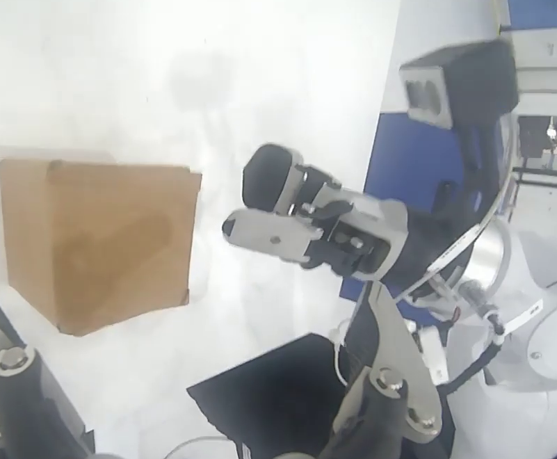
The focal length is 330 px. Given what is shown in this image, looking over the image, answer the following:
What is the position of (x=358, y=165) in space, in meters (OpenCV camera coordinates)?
(0.126, -0.101, 0.592)

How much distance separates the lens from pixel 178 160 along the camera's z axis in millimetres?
280

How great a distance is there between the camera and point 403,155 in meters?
0.73

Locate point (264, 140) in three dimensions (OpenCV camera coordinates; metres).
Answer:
(-0.016, -0.095, 0.374)

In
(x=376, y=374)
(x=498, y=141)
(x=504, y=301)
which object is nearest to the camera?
(x=376, y=374)

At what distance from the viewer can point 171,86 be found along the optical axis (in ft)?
0.86

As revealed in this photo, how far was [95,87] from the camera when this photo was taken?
211mm

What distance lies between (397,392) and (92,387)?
0.841 ft

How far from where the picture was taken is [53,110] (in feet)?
0.62

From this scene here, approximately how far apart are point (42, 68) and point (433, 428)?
0.818ft

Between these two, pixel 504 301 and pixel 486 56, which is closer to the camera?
pixel 486 56

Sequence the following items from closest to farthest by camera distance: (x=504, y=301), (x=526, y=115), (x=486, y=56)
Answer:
(x=486, y=56) → (x=504, y=301) → (x=526, y=115)

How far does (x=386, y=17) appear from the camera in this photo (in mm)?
572

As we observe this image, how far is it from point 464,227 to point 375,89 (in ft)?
1.39

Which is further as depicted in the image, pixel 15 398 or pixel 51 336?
pixel 51 336

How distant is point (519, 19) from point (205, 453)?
5.70 m

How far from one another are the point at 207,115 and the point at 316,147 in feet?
0.66

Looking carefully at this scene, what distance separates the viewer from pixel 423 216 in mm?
241

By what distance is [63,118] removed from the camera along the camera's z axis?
19.6 cm

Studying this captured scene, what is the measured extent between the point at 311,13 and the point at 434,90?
0.911 feet

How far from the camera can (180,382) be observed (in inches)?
12.95

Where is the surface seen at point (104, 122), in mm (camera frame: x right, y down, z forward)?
(-119, -76, 220)

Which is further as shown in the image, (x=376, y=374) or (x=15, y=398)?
(x=376, y=374)
